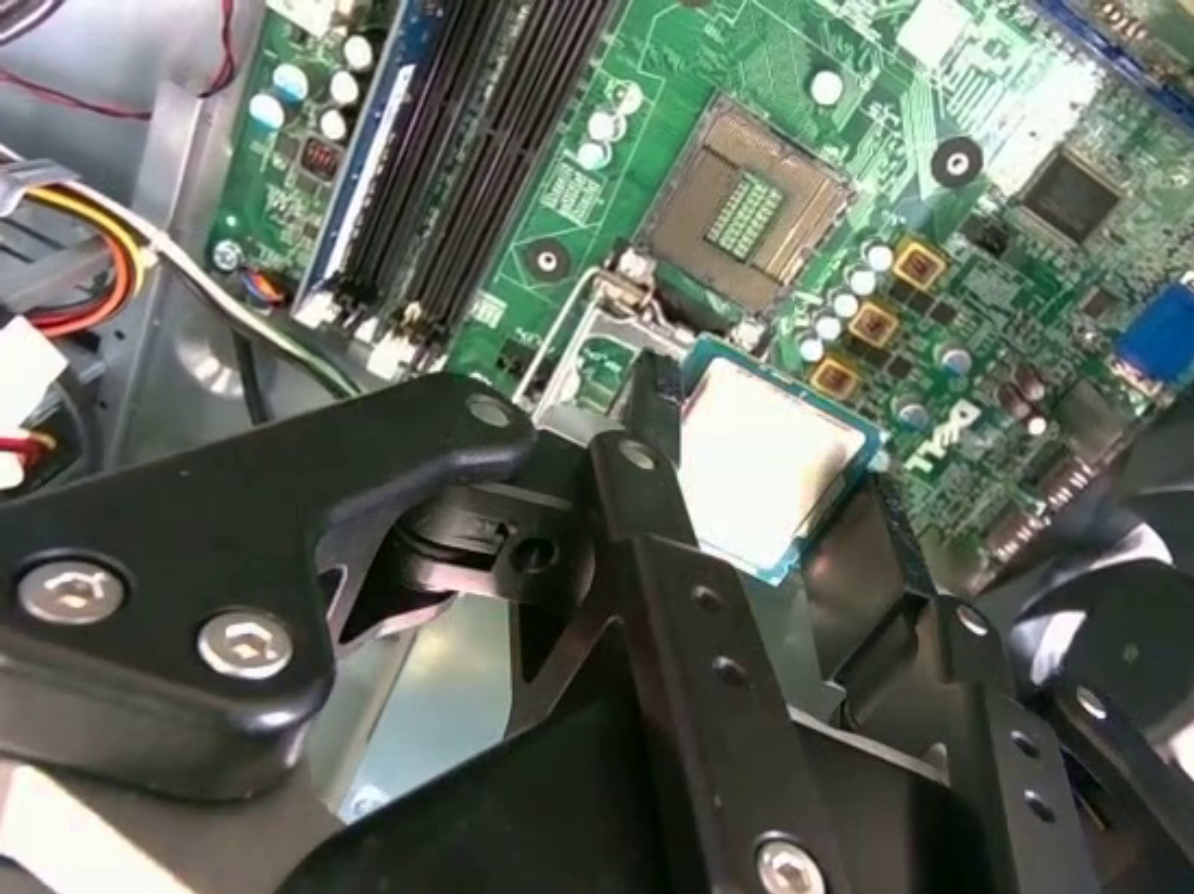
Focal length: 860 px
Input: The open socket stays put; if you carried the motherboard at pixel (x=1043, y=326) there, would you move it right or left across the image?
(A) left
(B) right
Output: (A) left
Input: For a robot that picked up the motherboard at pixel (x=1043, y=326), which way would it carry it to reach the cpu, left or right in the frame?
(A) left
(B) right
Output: (A) left
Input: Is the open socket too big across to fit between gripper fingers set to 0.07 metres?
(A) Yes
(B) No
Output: (B) No
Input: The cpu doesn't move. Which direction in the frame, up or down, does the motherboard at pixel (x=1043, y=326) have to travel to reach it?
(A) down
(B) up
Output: (A) down
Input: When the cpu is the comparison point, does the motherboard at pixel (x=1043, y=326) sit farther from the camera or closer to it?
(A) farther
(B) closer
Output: (A) farther
